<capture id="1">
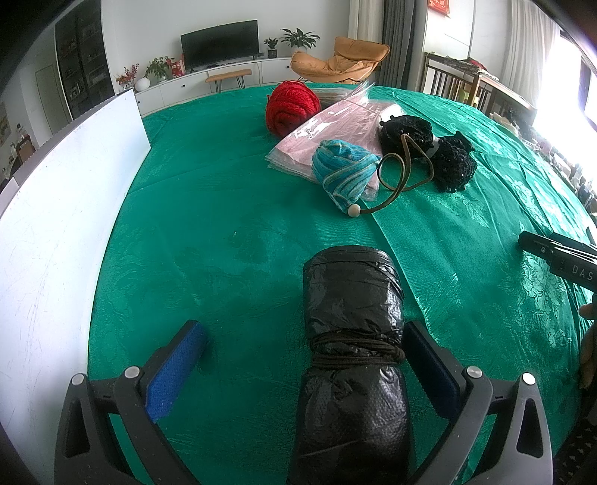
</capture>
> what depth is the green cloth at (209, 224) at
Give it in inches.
6.1
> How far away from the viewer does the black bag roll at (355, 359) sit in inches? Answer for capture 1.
2.8
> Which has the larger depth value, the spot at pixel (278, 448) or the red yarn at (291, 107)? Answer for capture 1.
red yarn at (291, 107)
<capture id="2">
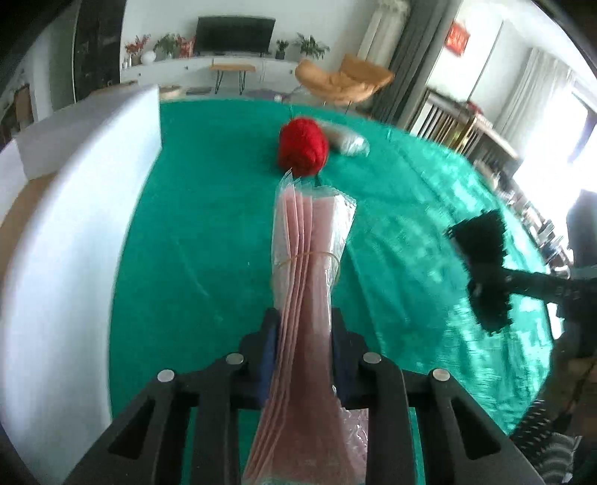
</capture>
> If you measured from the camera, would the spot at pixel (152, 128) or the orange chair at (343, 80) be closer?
spot at pixel (152, 128)
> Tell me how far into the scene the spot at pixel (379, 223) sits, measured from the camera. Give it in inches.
10.4
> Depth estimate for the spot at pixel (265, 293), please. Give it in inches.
7.0
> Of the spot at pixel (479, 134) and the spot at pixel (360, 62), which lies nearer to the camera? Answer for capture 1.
spot at pixel (479, 134)
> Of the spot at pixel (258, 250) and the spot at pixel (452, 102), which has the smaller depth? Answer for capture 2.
spot at pixel (258, 250)
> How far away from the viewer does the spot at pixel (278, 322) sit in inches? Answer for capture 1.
4.5
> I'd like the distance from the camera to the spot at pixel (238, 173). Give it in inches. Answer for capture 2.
10.1
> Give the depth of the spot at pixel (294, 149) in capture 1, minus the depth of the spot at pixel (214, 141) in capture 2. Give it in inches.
-4.2
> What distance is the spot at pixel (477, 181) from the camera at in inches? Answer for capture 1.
7.8
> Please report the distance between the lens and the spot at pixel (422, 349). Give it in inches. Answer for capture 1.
3.3
